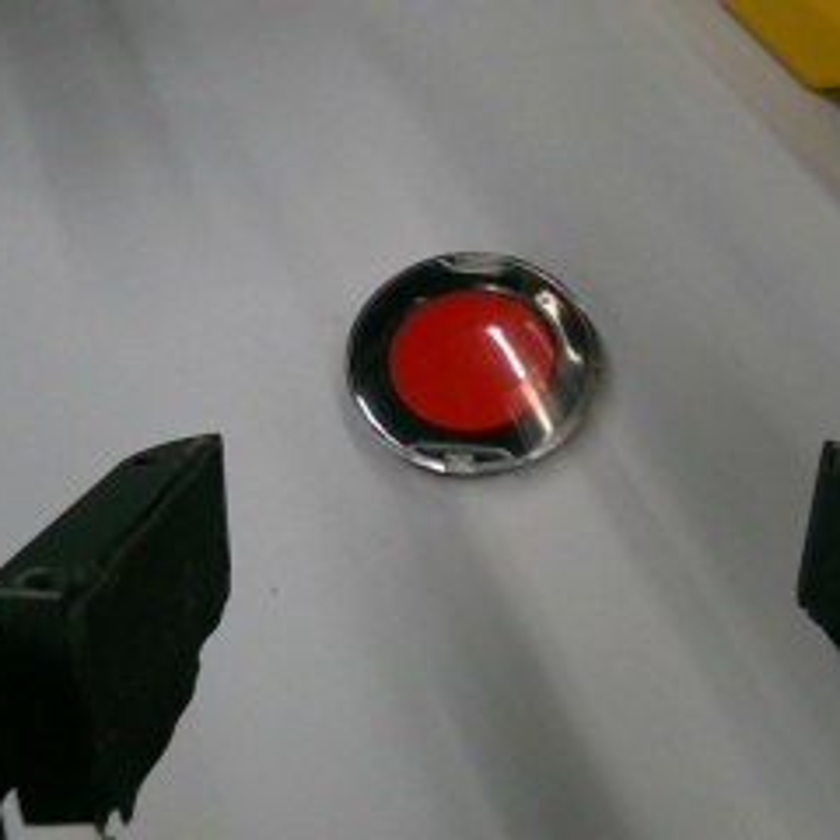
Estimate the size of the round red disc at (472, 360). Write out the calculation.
Physical size ≈ 4.1 cm
Opposite edges: (390, 360), (554, 360)
Apparent size = 554 - 390 = 164 px
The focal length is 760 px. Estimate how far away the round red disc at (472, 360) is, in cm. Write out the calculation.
Distance from the camera = focal length × physical size / apparent size = 760 × 4.1 / 164 = 19.0 cm
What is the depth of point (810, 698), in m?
0.158
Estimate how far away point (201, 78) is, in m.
0.258
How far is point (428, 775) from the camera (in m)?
0.157
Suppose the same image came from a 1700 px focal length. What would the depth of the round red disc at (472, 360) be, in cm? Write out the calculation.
Distance from the camera = focal length × physical size / apparent size = 1700 × 4.1 / 164 = 42.5 cm
